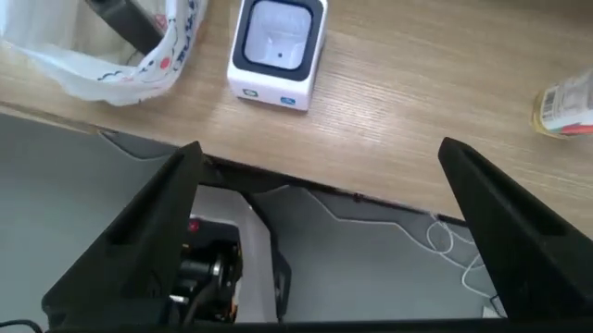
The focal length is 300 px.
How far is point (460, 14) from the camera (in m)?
0.39
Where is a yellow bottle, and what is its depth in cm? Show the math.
Position in the image: (565, 105)
Opposite edges: (562, 81), (562, 137)
Size in pixels = 137 − 81 = 56 px
Physical size ≈ 6.5 cm
Distance from the camera = focal length × physical size ÷ size in pixels = 300 × 6.5 ÷ 56 = 34.8 cm
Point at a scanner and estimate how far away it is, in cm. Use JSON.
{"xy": [276, 51], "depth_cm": 32.3}
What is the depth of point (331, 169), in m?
0.37
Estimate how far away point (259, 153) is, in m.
0.37
